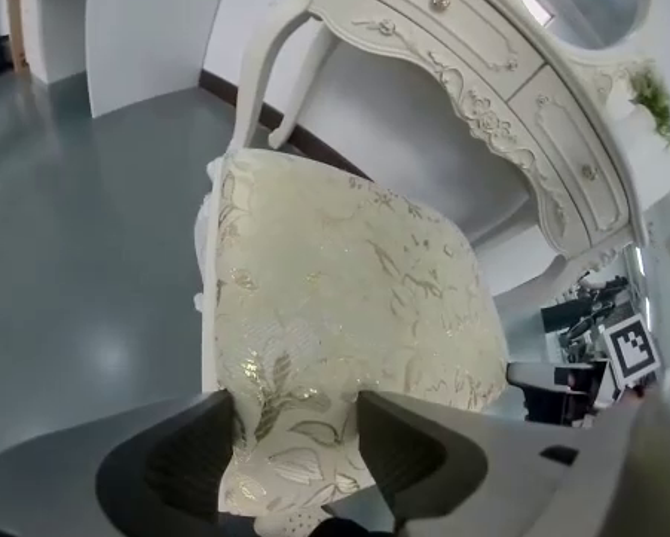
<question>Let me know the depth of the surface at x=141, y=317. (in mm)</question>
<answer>It's about 377 millimetres away.</answer>
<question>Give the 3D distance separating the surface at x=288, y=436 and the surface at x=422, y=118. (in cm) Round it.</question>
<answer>~85 centimetres</answer>
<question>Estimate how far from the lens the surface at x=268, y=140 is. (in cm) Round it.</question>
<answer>About 78 centimetres.</answer>
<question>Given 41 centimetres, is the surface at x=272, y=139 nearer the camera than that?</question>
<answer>No.</answer>
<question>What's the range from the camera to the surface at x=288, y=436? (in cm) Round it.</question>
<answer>It's roughly 8 centimetres from the lens.</answer>
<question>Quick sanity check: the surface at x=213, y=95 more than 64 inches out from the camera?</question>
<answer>No.</answer>
